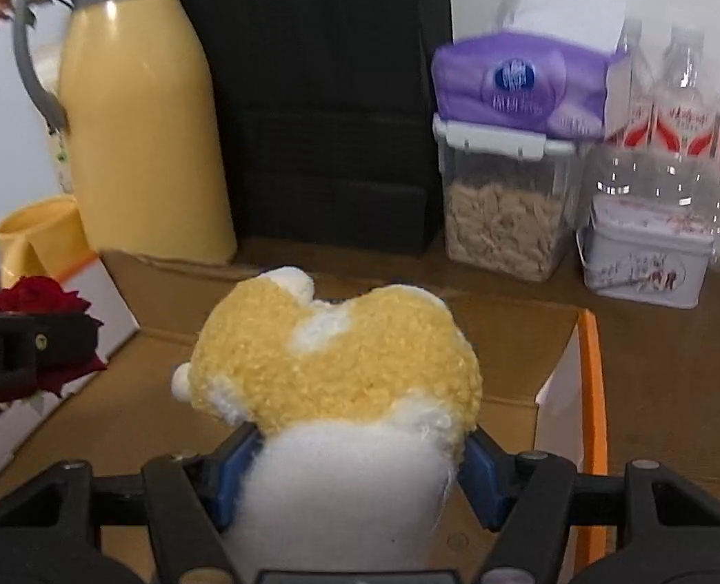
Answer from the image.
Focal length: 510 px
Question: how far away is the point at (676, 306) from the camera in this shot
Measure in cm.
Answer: 36.5 centimeters

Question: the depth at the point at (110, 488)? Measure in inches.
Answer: 3.3 inches

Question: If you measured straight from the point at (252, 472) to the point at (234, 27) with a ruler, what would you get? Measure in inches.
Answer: 17.4 inches

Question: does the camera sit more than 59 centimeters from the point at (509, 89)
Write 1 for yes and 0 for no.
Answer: 0

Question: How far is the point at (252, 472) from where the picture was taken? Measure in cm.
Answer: 10.8 centimeters

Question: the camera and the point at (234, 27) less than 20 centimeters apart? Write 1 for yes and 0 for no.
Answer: 0

